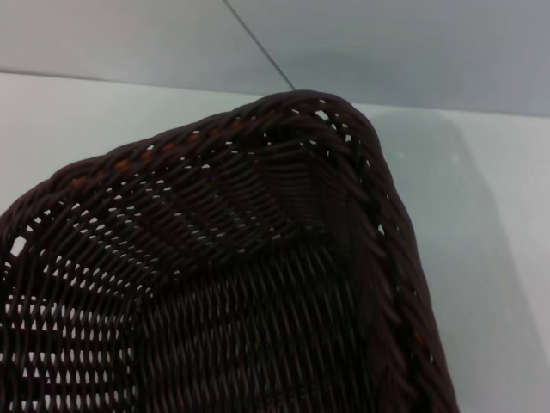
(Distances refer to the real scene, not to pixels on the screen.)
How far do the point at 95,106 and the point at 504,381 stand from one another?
13.46 inches

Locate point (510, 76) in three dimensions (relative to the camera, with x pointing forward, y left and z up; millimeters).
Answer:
(239, -105, 60)

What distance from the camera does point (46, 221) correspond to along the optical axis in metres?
0.254

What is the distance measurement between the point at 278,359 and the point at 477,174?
5.66 inches

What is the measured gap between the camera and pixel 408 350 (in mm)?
176

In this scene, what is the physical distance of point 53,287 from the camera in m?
0.280

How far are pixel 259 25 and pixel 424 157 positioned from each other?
114 millimetres

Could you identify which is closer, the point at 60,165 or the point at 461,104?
the point at 461,104

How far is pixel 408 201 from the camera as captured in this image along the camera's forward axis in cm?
28.6

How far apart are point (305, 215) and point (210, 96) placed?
0.134 m

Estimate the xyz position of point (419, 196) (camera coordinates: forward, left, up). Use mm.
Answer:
(284, -76, 6)

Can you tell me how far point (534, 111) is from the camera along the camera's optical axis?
0.862 feet

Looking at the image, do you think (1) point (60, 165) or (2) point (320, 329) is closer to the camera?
(2) point (320, 329)

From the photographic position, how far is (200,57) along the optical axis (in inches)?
12.52

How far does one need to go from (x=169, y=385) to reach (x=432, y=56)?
22.5 cm

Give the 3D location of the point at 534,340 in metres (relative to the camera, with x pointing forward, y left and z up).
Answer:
(0.241, -0.116, -0.061)

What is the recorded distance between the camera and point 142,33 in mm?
313

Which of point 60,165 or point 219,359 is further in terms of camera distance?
point 60,165

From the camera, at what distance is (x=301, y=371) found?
273 mm

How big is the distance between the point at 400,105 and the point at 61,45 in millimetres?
241

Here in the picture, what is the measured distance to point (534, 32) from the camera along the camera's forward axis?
0.204m
